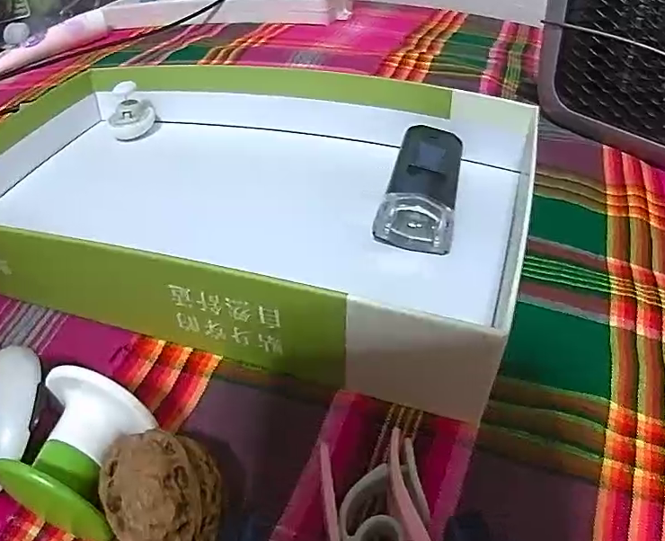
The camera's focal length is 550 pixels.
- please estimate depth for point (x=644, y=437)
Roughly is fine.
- Close to 5 inches.
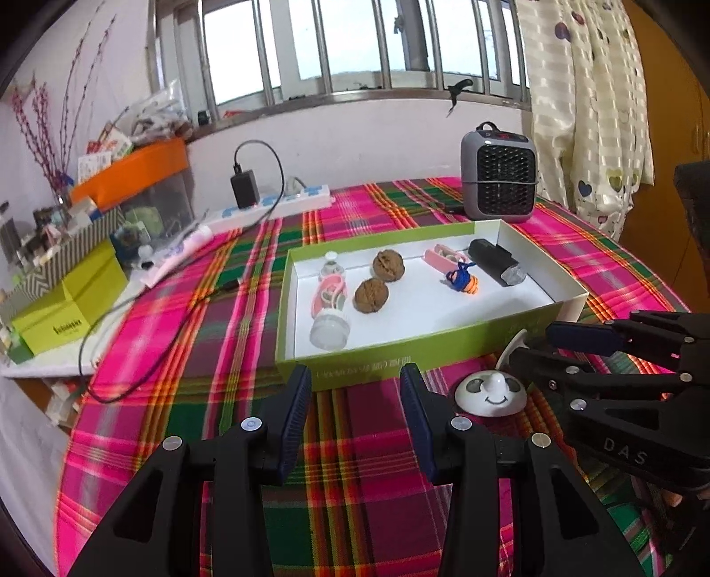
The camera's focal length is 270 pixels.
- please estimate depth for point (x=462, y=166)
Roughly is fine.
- Close to 13 inches.
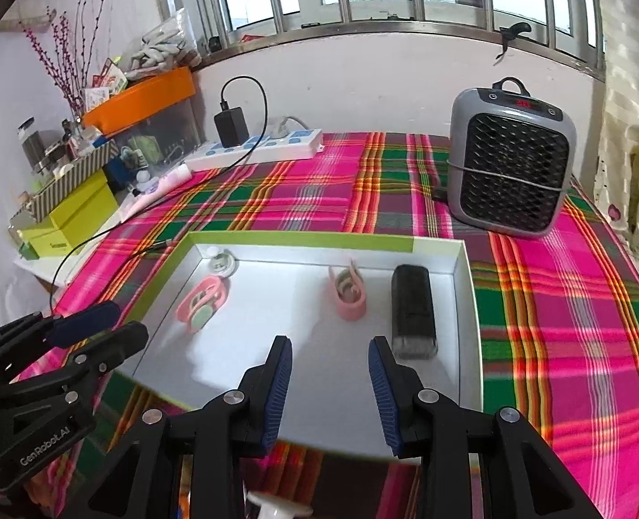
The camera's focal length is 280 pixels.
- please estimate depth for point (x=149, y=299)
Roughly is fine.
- Close to 8 inches.
